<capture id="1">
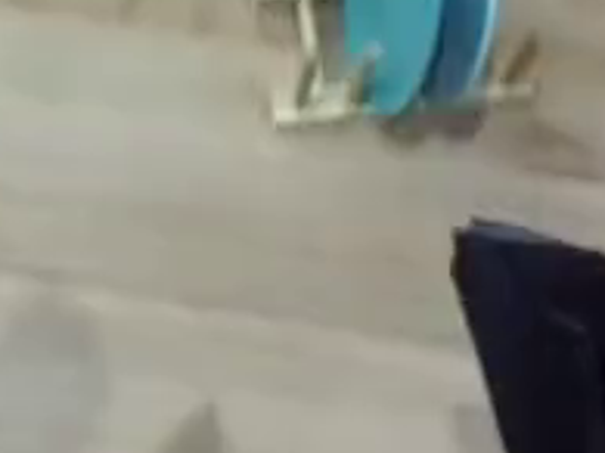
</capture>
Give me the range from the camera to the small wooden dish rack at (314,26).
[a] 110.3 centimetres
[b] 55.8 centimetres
b
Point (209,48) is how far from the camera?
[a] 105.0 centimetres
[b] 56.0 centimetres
b
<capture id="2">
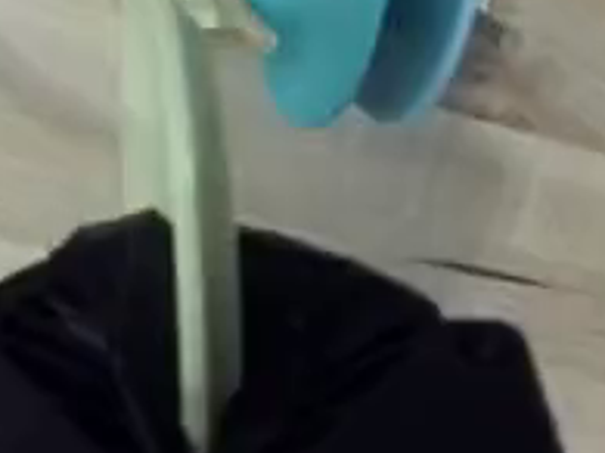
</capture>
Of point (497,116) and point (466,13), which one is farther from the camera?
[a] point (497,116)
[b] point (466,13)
a
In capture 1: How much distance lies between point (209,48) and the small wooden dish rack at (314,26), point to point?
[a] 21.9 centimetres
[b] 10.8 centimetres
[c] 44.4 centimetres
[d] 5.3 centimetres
d
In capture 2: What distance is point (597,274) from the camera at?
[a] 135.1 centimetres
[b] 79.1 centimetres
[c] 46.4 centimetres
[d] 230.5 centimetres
c
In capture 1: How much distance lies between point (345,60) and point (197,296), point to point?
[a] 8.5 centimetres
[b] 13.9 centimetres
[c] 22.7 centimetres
b
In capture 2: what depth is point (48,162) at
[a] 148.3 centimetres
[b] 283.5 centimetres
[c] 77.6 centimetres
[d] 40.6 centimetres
d
